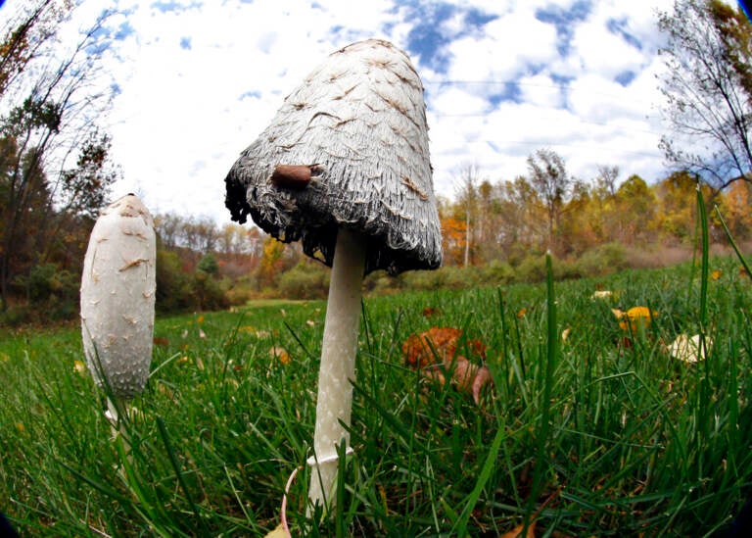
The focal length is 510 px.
**Depth to the mushroom stem located at (338, 364), please. Round it.**
Estimated at 22 cm.

